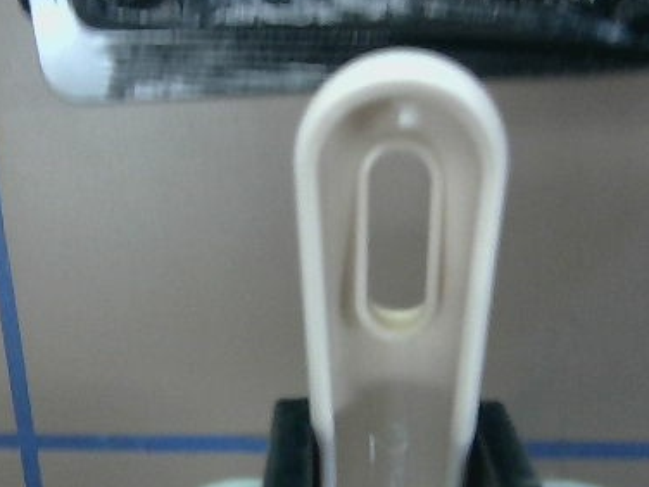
For this image, is the camera closer to pixel [499, 154] or not, when compared with pixel [145, 339]? Yes
Camera distance of pixel [529, 332] in inches? Round it. Its depth is about 15 inches.
Find the distance between pixel [537, 234] and the camera. Answer in inches. Round it. About 14 inches from the camera.
